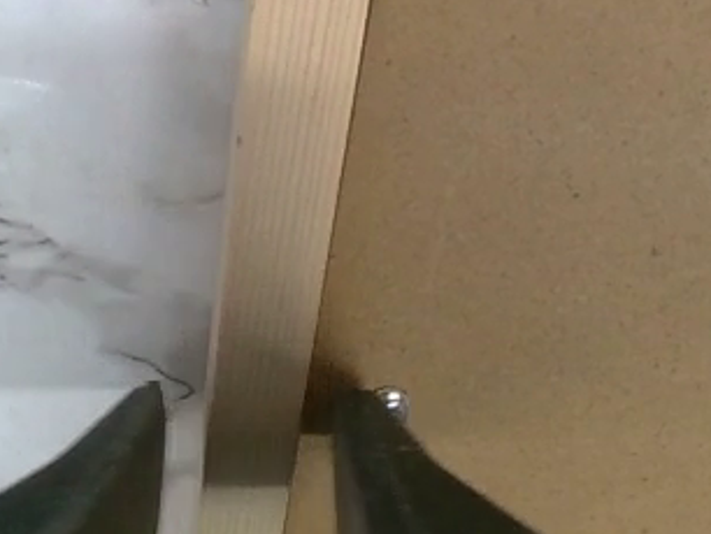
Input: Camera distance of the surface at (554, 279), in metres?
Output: About 0.154 m from the camera.
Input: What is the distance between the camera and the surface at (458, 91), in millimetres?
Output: It's 136 mm away.
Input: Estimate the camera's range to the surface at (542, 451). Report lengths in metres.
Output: Roughly 0.170 m from the viewpoint.
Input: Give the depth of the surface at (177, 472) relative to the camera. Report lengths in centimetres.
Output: The depth is 16.8 cm.
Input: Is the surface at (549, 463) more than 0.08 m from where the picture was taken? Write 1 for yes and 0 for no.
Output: 1
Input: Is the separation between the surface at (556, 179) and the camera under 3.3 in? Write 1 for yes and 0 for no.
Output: 0
